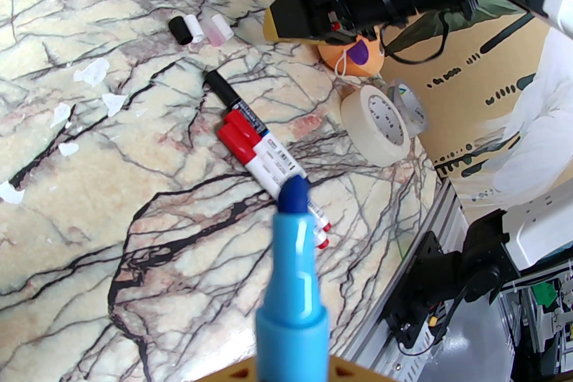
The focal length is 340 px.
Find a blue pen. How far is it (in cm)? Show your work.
Pixel: (292, 320)
Endpoints: (255, 322), (328, 322)
Apparent size = 328 - 255 = 73 px
Physical size ~ 1.2 cm
Depth = focal length * physical size / apparent size = 340 * 1.2 / 73 = 5.6 cm
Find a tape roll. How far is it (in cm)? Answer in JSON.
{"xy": [374, 125], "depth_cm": 40.9}
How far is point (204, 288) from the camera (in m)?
0.231
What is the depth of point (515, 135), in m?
0.533
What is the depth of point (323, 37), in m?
0.264
